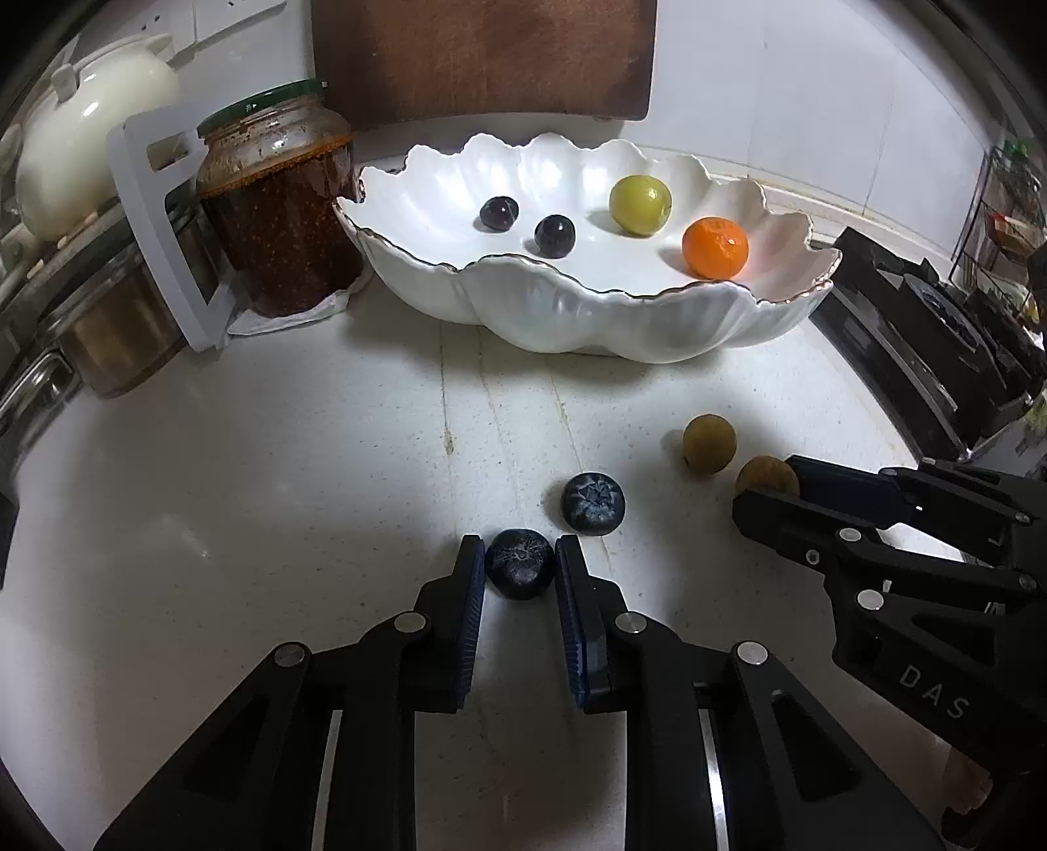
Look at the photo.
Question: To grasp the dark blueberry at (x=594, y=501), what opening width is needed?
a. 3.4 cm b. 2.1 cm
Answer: b

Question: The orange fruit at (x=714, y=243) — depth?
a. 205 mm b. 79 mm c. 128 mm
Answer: a

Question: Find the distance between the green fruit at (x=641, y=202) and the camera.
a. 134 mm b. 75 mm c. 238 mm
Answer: c

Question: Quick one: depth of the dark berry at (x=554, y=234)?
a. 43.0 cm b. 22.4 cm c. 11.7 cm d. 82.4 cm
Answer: b

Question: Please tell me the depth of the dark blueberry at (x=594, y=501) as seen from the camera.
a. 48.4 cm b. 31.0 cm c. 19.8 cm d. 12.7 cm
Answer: d

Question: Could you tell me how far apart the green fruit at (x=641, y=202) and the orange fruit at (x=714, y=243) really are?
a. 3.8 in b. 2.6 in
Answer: b

